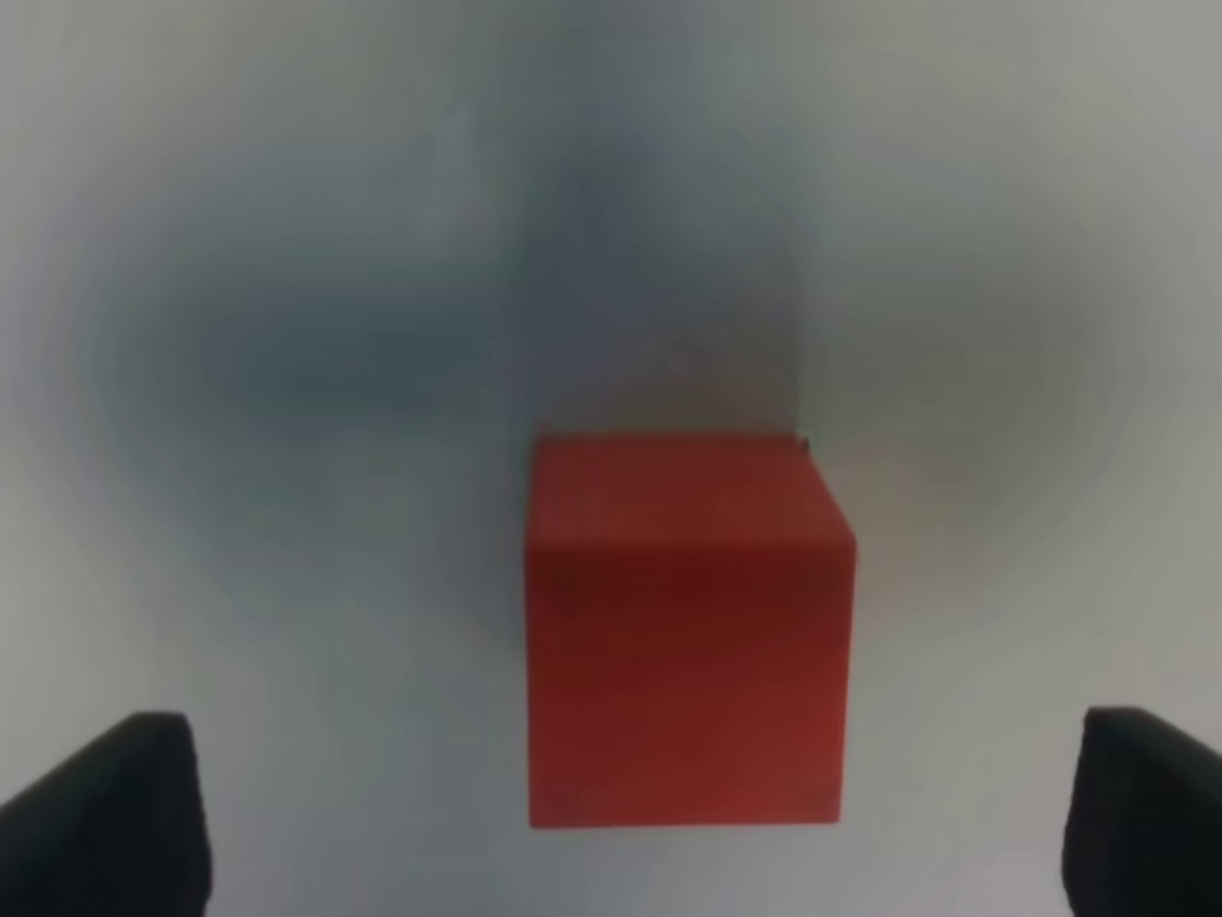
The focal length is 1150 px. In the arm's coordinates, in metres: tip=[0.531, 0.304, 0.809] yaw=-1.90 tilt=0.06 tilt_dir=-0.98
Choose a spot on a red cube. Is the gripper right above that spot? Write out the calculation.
Red cube: at (688, 633)
Where the gripper would land: (639, 630)
Offset right in the image: about 0.007 m
Offset up in the image: about -0.001 m
Image right, in the arm's axes = (cos(yaw), sin(yaw)) = (cos(-1.90), sin(-1.90)) = (-0.323, -0.946)
Image up, in the arm's axes = (-sin(yaw), cos(yaw)) = (0.946, -0.323)
Move = offset right * image right + offset up * image up = 0.007 * (-0.323, -0.946) + (-0.001) * (0.946, -0.323) = (-0.003, -0.006) m
New position = tip + move = (0.531, 0.304) + (-0.003, -0.006) = (0.528, 0.298) m
Length of the move = sqrt((-0.003)^2 + (-0.006)^2) = 0.007 m
Lined up (within 0.02 m)? 0.007 < 0.02, so yes
